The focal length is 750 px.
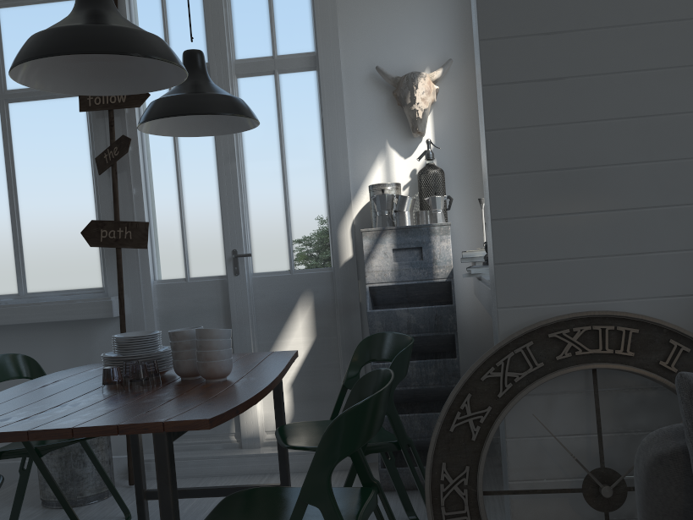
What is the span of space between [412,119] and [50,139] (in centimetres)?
248

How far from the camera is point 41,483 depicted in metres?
4.53

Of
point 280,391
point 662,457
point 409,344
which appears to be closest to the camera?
point 662,457

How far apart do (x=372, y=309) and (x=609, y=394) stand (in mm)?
2097

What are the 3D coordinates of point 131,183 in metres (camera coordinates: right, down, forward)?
(-1.43, -0.51, 5.09)

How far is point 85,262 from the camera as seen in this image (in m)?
5.22

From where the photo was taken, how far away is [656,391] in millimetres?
2439

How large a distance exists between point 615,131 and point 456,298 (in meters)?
2.49

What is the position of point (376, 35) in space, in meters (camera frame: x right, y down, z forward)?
(0.19, -1.44, 4.89)

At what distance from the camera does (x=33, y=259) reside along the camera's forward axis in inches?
207

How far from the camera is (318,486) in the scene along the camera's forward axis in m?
2.00

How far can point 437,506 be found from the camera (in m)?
2.40

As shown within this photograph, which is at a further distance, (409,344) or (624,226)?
(409,344)

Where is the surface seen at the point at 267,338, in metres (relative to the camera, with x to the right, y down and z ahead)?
(-0.53, 0.53, 5.05)

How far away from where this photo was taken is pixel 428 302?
14.6 ft

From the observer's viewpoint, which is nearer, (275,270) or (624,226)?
(624,226)

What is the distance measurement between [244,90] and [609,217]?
3.19m

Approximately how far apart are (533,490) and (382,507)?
1791 millimetres

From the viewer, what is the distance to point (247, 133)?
5065 mm

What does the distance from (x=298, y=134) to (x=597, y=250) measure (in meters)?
2.92

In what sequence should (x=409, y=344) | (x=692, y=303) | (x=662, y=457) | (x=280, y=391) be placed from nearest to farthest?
(x=662, y=457) < (x=692, y=303) < (x=409, y=344) < (x=280, y=391)

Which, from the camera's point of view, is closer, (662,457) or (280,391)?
(662,457)

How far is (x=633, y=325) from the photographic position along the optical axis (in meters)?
2.38
